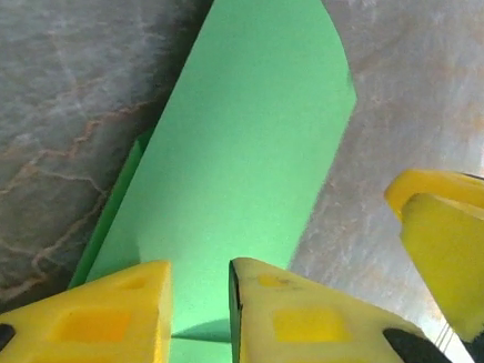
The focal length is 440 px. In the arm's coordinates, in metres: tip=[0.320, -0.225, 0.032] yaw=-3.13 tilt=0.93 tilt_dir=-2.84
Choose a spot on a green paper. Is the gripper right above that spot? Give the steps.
Green paper: at (238, 159)
Spot straight below the gripper: (150, 259)
Error right in the picture ≈ 0.031 m
Error up in the picture ≈ 0.018 m
Picture right, in the arm's axes = (cos(yaw), sin(yaw)) = (cos(-3.13), sin(-3.13)) = (-1.000, -0.012)
Picture up, in the arm's axes = (-sin(yaw), cos(yaw)) = (0.012, -1.000)
Move = error right × picture right + error up × picture up = 0.031 × (-1.000, -0.012) + 0.018 × (0.012, -1.000) = (-0.031, -0.018) m
New position = tip + move = (0.320, -0.225) + (-0.031, -0.018) = (0.289, -0.243) m
Length of the move = √((-0.031)² + (-0.018)²) = 0.036 m
Lined up (within 0.02 m)? 0.036 ≥ 0.02, so no
